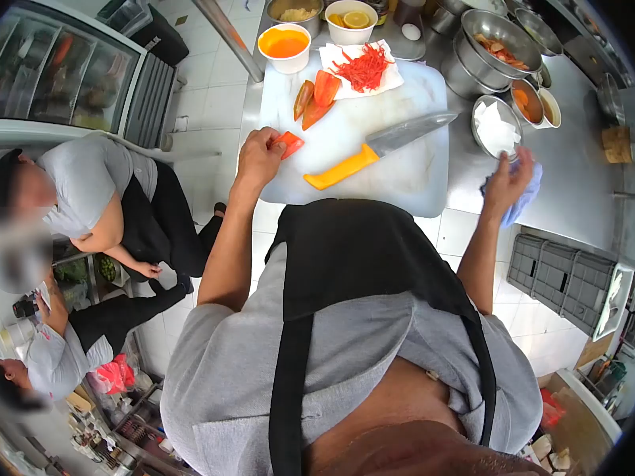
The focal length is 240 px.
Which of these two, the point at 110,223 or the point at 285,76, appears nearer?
the point at 285,76

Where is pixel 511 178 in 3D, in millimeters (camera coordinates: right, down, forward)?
(323, -99, 299)

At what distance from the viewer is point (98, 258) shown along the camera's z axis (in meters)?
1.153

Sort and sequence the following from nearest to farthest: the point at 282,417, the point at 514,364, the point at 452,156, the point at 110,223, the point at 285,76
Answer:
the point at 282,417 → the point at 514,364 → the point at 285,76 → the point at 452,156 → the point at 110,223

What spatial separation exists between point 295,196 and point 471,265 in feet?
1.178

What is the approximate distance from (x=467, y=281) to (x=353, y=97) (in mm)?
408

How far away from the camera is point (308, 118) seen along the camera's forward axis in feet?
1.413

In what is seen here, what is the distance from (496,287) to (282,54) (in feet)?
5.894

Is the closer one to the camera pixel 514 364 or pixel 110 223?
pixel 514 364

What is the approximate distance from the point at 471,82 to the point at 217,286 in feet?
2.180

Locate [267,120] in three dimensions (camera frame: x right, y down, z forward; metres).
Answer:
(-0.097, -0.235, 0.437)

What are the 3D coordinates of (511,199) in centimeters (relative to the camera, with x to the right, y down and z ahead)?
(32.7, -6.5, 30.7)

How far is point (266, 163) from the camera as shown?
1.230 feet

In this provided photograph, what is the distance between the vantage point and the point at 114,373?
90.0 cm

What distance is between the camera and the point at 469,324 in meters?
0.187

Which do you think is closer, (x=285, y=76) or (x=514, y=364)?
(x=514, y=364)

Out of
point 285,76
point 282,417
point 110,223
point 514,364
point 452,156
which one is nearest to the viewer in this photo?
point 282,417

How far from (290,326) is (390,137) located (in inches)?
15.68

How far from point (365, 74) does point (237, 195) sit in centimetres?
34.5

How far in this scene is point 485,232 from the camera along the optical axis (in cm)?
34.3

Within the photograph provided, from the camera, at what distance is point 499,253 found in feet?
4.302

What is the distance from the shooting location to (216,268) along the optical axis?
1.183 ft

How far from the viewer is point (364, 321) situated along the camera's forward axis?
7.41 inches
